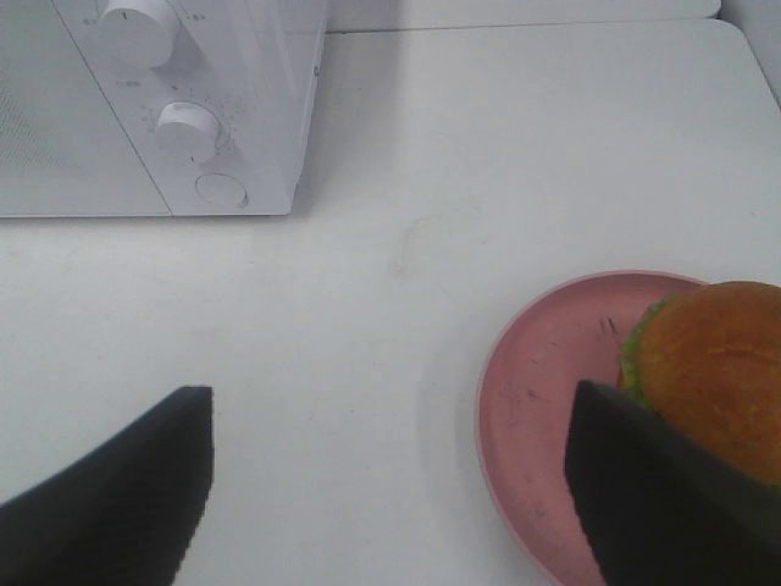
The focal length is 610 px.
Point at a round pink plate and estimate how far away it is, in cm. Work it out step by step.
Position in the image: (549, 380)
Opposite edges: (521, 543), (609, 273)
Size in pixels = √((609 − 521)² + (543 − 273)²) = 284 px
True size ≈ 17.5 cm
Depth = focal length × true size / size in pixels = 610 × 17.5 / 284 = 37.6 cm
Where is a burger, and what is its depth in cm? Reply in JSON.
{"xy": [720, 368], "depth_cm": 28.4}
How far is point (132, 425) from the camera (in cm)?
9.6
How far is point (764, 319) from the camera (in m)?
0.287
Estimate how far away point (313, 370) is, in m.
0.405
